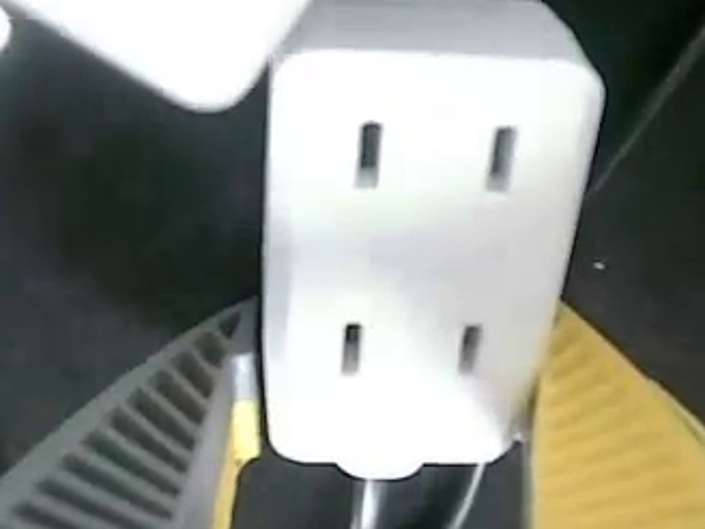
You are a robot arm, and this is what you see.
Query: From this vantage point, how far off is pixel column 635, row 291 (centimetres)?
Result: 12.1 centimetres
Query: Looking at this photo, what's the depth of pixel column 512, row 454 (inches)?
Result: 5.3 inches
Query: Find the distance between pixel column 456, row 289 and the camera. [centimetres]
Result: 9.4 centimetres
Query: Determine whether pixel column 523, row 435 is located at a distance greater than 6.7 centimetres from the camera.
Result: yes
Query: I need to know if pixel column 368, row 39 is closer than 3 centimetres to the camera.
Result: no
